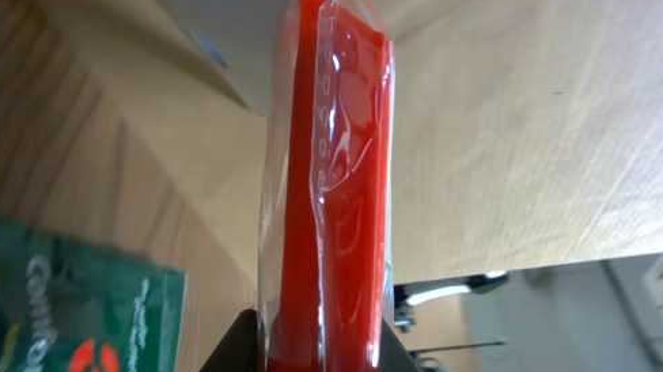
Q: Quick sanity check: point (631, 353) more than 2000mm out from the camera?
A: Yes
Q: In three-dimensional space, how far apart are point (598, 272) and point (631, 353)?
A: About 681mm
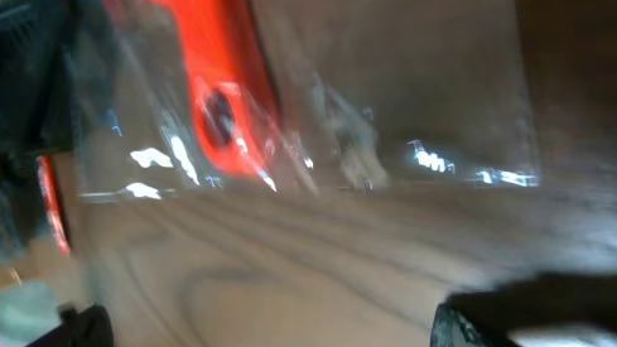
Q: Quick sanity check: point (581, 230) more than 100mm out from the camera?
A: No
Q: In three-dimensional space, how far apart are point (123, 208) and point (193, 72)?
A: About 152mm
